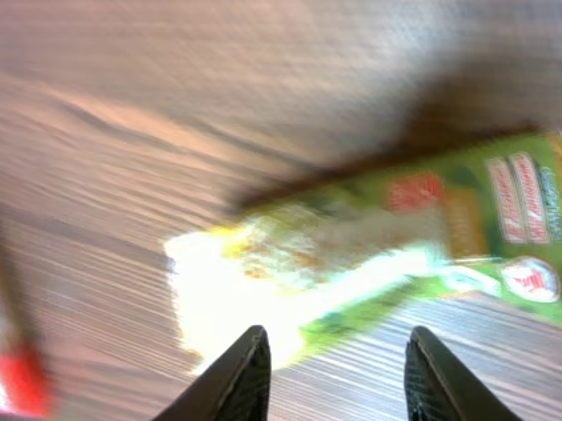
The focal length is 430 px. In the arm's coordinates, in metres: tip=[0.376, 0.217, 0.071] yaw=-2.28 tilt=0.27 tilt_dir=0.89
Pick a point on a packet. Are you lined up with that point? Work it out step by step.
Packet: pixel (482, 219)
Spot straight below the gripper: (373, 248)
Error right in the picture ≈ 0.030 m
Error up in the picture ≈ 0.011 m
Picture right, in the arm's axes = (cos(yaw), sin(yaw)) = (cos(-2.28), sin(-2.28)) = (-0.651, -0.759)
Picture up, in the arm's axes = (-sin(yaw), cos(yaw)) = (0.759, -0.651)
Move = error right × picture right + error up × picture up = 0.030 × (-0.651, -0.759) + 0.011 × (0.759, -0.651) = (-0.011, -0.030) m
Goal = tip + move = (0.376, 0.217) + (-0.011, -0.030) = (0.365, 0.187) m
Length of the move = √((-0.011)² + (-0.030)²) = 0.032 m
Lined up (within 0.02 m)? 0.032 ≥ 0.02, so no
